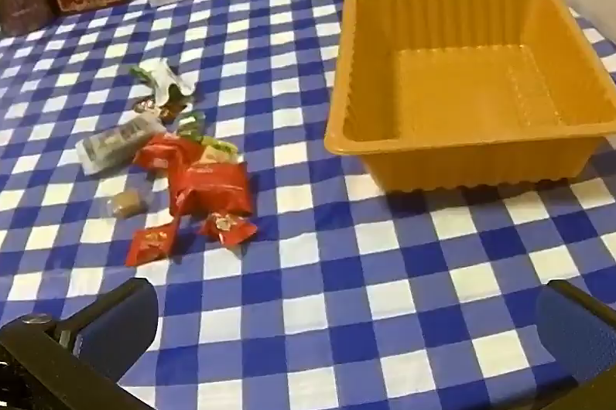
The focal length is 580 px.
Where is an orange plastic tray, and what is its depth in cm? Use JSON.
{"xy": [480, 83], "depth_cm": 53.8}
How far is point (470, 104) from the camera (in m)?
0.512
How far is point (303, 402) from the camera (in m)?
0.301
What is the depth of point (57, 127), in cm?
56.9
